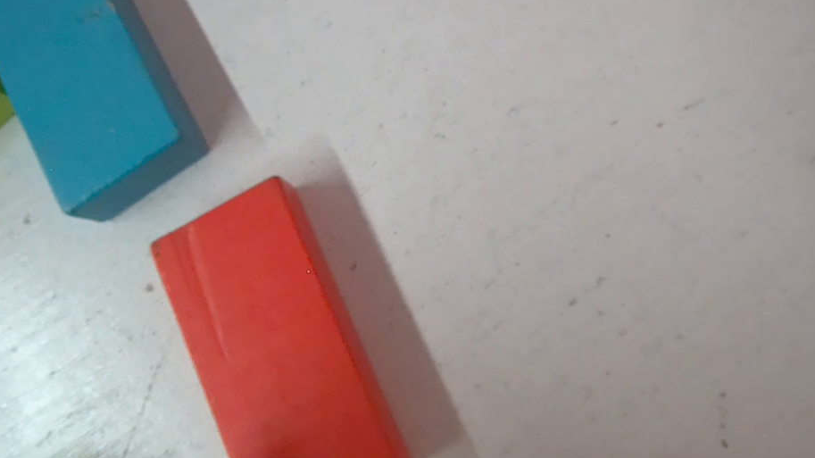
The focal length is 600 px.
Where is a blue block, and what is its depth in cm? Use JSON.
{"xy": [67, 41], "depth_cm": 12.7}
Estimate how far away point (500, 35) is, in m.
0.129
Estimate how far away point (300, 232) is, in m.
0.117
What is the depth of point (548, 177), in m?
0.124
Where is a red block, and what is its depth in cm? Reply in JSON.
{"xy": [311, 435], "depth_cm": 11.2}
